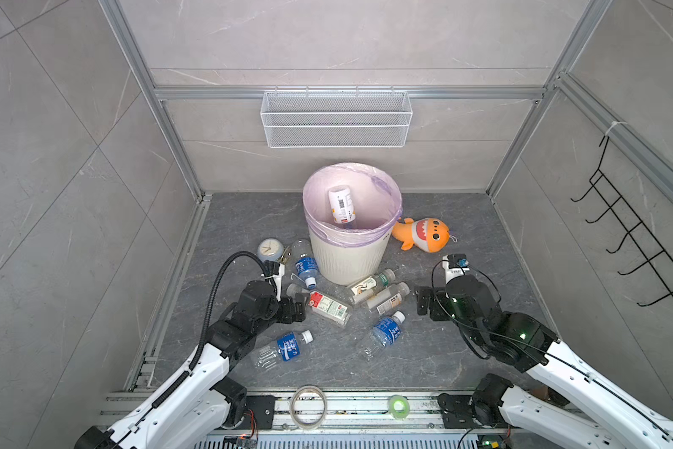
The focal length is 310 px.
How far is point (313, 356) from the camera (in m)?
0.839
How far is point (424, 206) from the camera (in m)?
1.186
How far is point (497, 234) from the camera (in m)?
1.110
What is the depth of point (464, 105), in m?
0.982
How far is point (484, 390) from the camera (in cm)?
67.1
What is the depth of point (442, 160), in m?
1.147
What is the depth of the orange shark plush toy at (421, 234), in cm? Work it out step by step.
Edges: (421, 217), (421, 251)
Real size ≈ 11.2 cm
Size in the image = 251 − 217 = 34 px
Distance from the camera = focal length × real size ÷ size in the image = 310 × 11.2 ÷ 34 = 102.1 cm
